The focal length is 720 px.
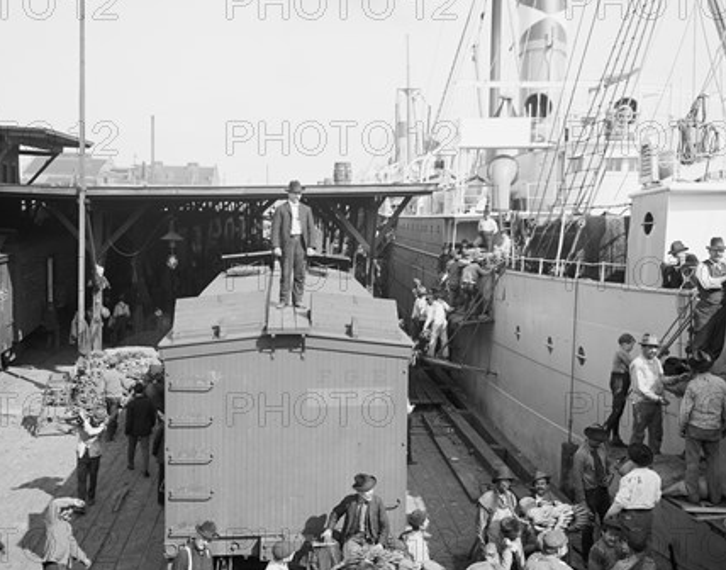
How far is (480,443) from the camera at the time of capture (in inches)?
554

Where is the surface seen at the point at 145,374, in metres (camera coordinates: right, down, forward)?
(-4.60, 1.87, 15.53)

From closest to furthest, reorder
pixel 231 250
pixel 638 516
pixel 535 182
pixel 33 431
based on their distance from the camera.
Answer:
pixel 638 516 < pixel 33 431 < pixel 535 182 < pixel 231 250

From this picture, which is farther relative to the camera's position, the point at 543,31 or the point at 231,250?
the point at 231,250

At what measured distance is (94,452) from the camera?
10443 millimetres

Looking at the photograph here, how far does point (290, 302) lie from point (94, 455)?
421cm

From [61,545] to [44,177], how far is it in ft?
146

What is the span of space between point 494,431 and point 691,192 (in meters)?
7.64

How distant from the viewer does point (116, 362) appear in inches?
647

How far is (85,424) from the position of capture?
33.8 feet

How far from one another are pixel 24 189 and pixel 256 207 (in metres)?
12.0

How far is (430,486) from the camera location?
37.7 feet

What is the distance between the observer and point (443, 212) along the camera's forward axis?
26571 mm

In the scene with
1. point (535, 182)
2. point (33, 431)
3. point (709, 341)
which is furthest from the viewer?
point (535, 182)

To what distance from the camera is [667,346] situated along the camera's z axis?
30.4 ft

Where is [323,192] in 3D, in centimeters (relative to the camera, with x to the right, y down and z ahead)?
(-105, -246, 1897)

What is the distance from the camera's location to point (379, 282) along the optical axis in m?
27.2

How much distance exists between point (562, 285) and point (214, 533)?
29.6 feet

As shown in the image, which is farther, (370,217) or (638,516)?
(370,217)

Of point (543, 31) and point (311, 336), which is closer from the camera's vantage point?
point (311, 336)

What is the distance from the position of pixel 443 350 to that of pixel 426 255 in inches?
395

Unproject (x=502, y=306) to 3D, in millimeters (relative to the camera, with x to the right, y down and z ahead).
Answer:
(3397, 505, 17322)

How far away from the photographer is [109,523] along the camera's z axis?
32.4 ft
